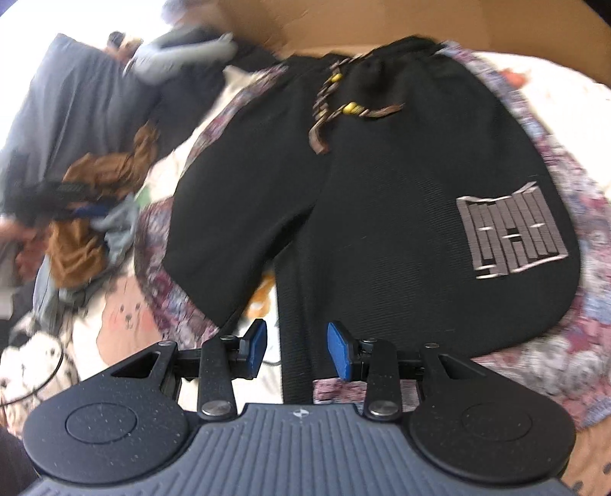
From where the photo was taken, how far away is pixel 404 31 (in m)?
0.38

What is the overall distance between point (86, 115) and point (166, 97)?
0.784 ft

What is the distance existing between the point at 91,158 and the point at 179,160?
198 millimetres

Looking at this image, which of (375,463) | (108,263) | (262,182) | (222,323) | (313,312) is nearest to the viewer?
(375,463)

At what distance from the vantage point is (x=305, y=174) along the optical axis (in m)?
0.31

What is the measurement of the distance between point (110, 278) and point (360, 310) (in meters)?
0.47

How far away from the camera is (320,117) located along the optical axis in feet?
1.09

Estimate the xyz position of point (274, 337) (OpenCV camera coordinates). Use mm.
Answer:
(-24, 69, 248)

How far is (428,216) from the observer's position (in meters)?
0.23

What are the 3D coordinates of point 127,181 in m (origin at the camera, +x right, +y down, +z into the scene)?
(-0.364, -0.163, 0.502)

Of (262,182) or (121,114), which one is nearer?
(262,182)

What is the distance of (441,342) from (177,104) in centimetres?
61.2

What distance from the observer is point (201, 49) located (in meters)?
0.50

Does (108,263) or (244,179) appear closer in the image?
(244,179)

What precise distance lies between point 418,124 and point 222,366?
305 millimetres

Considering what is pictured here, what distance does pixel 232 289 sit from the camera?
0.28 m

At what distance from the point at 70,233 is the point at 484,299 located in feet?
2.04

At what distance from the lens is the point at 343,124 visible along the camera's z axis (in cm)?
31.1

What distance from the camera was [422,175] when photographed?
0.802ft

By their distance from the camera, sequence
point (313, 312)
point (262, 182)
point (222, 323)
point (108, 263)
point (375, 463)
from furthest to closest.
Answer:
point (108, 263) → point (262, 182) → point (222, 323) → point (313, 312) → point (375, 463)

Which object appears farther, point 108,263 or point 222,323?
point 108,263

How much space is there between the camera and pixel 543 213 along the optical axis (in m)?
0.17

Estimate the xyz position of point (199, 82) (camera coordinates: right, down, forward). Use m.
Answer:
(-0.211, -0.366, 0.482)
